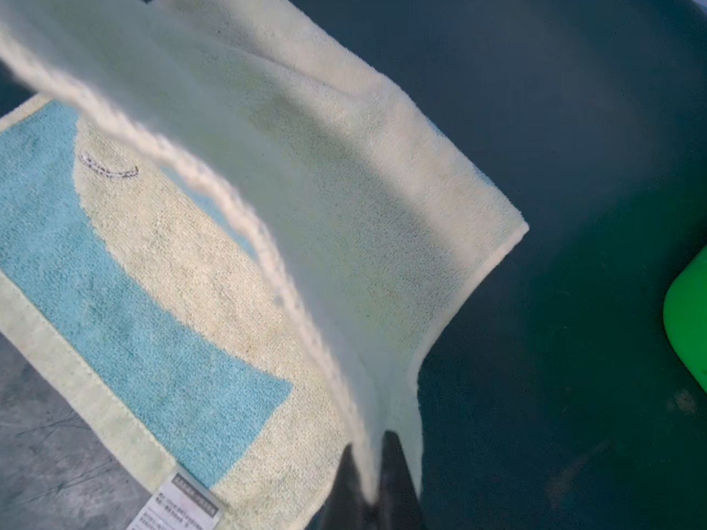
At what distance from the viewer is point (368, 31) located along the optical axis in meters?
0.250

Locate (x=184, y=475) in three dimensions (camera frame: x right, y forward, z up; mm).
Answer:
(-78, 173, -91)

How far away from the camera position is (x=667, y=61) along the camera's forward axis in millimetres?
300

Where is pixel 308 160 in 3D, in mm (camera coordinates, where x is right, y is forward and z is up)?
(-25, 205, 56)

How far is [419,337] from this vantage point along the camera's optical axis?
0.202 m

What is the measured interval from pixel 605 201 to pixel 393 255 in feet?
0.549

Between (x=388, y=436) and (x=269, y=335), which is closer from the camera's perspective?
(x=388, y=436)

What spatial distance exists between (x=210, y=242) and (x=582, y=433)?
234mm

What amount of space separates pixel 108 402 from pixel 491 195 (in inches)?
9.07

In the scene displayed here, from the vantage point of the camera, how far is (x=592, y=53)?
286 mm

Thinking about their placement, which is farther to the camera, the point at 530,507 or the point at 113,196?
the point at 530,507

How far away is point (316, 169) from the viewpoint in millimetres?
205

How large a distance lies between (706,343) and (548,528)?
0.134 m

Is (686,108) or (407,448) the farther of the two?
(686,108)

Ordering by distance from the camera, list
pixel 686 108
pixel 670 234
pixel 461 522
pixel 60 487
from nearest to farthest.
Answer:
pixel 60 487
pixel 461 522
pixel 670 234
pixel 686 108

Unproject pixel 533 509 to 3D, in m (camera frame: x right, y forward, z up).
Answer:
(0.099, 0.206, -0.126)

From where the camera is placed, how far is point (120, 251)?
0.182m

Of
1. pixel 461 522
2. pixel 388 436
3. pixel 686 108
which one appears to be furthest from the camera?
pixel 686 108

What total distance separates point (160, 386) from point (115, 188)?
0.309 feet

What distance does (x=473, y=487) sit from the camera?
0.202 meters

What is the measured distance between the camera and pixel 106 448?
0.174 metres

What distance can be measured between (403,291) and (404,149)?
0.263 ft

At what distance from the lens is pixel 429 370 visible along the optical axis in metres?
0.211
